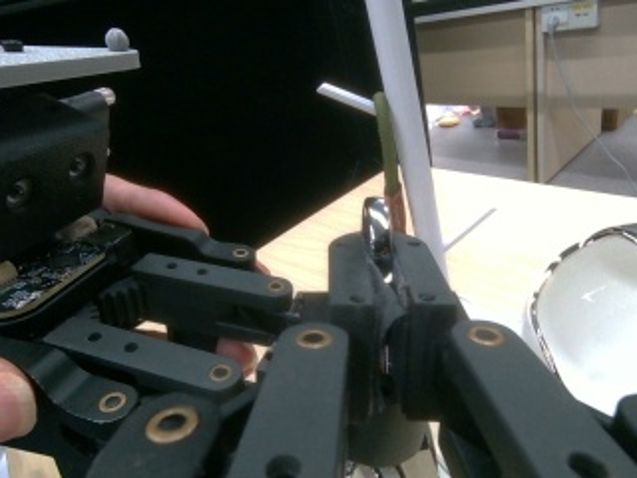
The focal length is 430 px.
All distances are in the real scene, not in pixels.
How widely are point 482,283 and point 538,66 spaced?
141.2 centimetres

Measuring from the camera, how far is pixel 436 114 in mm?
2650

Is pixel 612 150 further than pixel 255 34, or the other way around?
pixel 612 150

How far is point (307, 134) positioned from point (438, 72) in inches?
34.26

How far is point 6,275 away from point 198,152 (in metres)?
0.979

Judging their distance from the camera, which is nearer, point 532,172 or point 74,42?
point 74,42

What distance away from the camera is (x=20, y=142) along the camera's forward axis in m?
0.101

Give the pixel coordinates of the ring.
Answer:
(373, 226)

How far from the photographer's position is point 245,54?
1.065 metres

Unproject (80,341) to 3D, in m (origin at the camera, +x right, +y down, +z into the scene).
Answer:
(-0.054, 0.023, 0.101)

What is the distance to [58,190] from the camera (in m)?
0.116

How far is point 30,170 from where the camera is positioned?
0.103m

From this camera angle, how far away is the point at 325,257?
1.637ft

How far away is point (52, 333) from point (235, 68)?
3.473 feet

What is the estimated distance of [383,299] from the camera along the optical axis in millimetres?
84

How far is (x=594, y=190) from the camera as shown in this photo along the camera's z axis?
1594mm

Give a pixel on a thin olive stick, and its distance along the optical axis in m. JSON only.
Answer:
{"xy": [389, 150], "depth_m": 0.281}

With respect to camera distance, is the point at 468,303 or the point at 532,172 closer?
the point at 468,303

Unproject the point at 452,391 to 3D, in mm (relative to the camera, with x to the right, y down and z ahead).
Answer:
(22, 25, 71)
